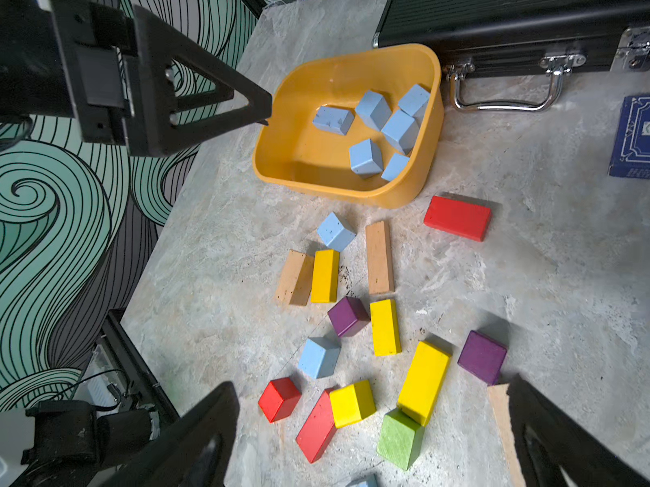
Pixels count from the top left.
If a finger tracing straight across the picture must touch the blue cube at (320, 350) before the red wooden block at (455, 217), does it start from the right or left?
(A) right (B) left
(B) left

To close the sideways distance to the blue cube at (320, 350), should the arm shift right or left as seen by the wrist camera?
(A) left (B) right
(A) left

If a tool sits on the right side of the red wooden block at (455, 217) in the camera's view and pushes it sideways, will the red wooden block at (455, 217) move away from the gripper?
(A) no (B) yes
(A) no

